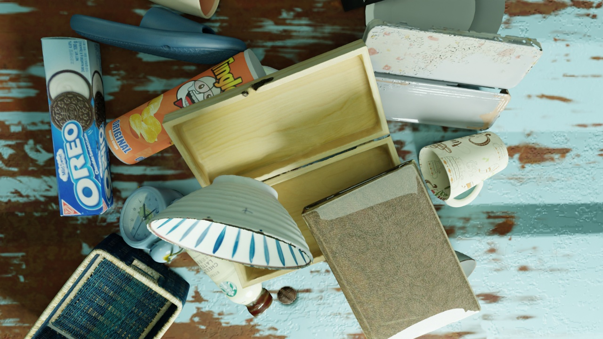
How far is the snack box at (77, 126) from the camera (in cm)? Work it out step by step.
Edge pixels: (69, 37), (89, 215)
Actual span across the view: about 23.5 cm
Span in the image = sqrt((89 - 69)^2 + (215 - 37)^2) = 179 px
Focal length: about 430 px
Distance from the camera = focal length * actual span / span in the image = 430 * 23.5 / 179 = 56.5 cm
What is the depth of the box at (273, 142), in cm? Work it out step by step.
Edge pixels: (164, 128), (367, 48)
Actual span across the view: about 27.5 cm
Span in the image = sqrt((367 - 164)^2 + (128 - 48)^2) = 218 px
Distance from the camera = focal length * actual span / span in the image = 430 * 27.5 / 218 = 54.2 cm
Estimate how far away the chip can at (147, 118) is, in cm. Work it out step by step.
Edge pixels: (110, 149), (262, 66)
Actual span across the view: about 22.1 cm
Span in the image = sqrt((262 - 110)^2 + (149 - 66)^2) = 173 px
Distance from the camera = focal length * actual span / span in the image = 430 * 22.1 / 173 = 54.9 cm
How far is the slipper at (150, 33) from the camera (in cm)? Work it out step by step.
Edge pixels: (77, 14), (242, 51)
Actual span across the view: about 20.8 cm
Span in the image = sqrt((242 - 77)^2 + (51 - 14)^2) = 169 px
Distance from the camera = focal length * actual span / span in the image = 430 * 20.8 / 169 = 52.9 cm
